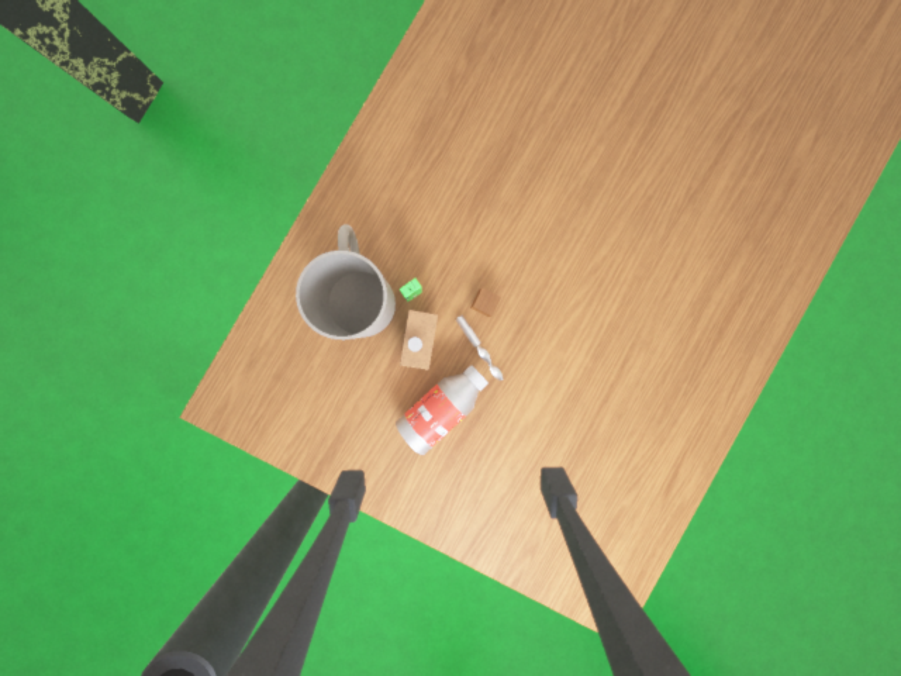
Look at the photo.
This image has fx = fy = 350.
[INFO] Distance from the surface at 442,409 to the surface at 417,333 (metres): 0.09
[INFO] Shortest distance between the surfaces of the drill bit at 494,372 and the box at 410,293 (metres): 0.05
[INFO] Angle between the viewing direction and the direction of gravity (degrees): 5
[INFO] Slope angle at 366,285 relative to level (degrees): 0
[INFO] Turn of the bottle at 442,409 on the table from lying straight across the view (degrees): 42
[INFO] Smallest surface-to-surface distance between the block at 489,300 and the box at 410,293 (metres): 0.07
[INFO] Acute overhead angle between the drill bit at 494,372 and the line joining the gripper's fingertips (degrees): 57
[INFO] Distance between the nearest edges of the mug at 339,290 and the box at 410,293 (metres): 0.01
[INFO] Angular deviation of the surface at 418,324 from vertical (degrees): 90
